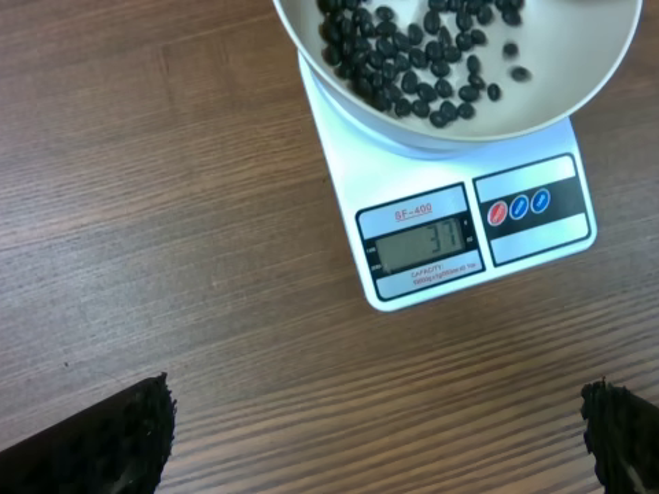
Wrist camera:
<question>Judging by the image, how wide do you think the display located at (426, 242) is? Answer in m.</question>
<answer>About 0.020 meters.</answer>
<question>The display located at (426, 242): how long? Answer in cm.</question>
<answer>I'd put the display located at (426, 242) at 5.0 centimeters.</answer>
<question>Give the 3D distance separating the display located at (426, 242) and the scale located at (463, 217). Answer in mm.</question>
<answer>Somewhere around 27 millimeters.</answer>
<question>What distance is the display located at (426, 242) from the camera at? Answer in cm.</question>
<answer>It's 26.3 centimeters away.</answer>
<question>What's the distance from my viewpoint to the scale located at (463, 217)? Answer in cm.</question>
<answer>The scale located at (463, 217) sits about 26.5 centimeters away.</answer>
